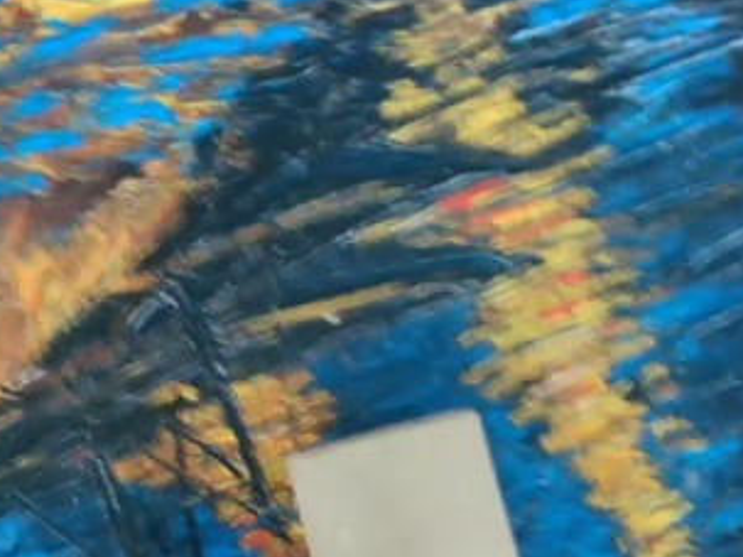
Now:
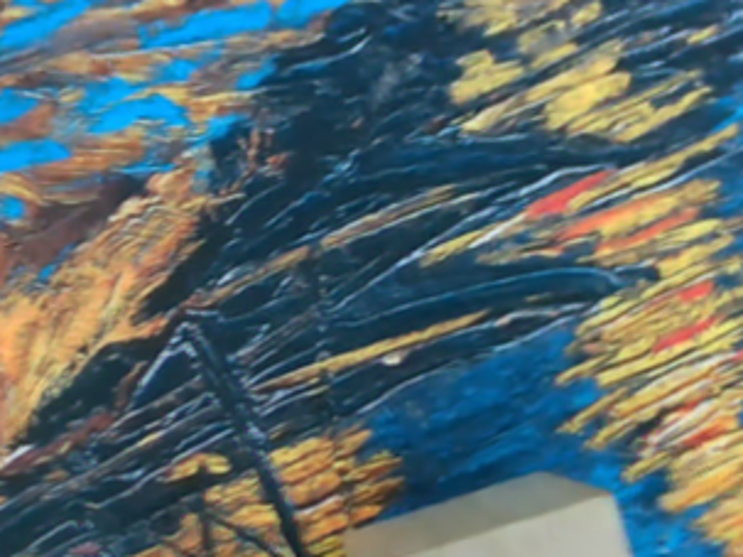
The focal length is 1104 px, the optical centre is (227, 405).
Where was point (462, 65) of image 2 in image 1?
[390, 89]
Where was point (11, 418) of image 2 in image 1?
[29, 347]
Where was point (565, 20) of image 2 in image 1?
[471, 58]
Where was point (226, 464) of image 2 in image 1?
[197, 394]
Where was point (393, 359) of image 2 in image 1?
[332, 318]
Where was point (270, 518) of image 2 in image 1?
[231, 439]
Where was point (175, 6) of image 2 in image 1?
[169, 33]
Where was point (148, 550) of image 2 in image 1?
[133, 459]
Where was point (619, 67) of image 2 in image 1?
[514, 96]
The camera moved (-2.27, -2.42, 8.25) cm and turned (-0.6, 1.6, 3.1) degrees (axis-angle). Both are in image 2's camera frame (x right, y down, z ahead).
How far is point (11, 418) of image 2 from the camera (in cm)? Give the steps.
In image 1: (29, 347)
Lens distortion: small
Corrected for the turn = (29, 347) rotated by (0.6, -1.6, -3.1) degrees = (-6, 347)
Parallax in y = 347 − 418 = -71 px
Pixels from centre = 347 − 405 = -58 px
Depth = (focal length × move down − pixels from centre × move ahead) ÷ parallax = (1104 × (-2.42) − (-58) × 8.25) ÷ (-71) = (-2671.68 − (-478.5)) ÷ (-71) = -2193.18 ÷ (-71) = 30.9 cm
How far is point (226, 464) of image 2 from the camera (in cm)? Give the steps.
In image 1: (197, 394)
Lens distortion: small
Corrected for the turn = (197, 394) rotated by (0.6, -1.6, -3.1) degrees = (165, 385)
Parallax in y = 385 − 464 = -79 px
Pixels from centre = 385 − 405 = -20 px
Depth = (focal length × move down − pixels from centre × move ahead) ÷ parallax = (1104 × (-2.42) − (-20) × 8.25) ÷ (-79) = (-2671.68 − (-165)) ÷ (-79) = -2506.68 ÷ (-79) = 31.7 cm
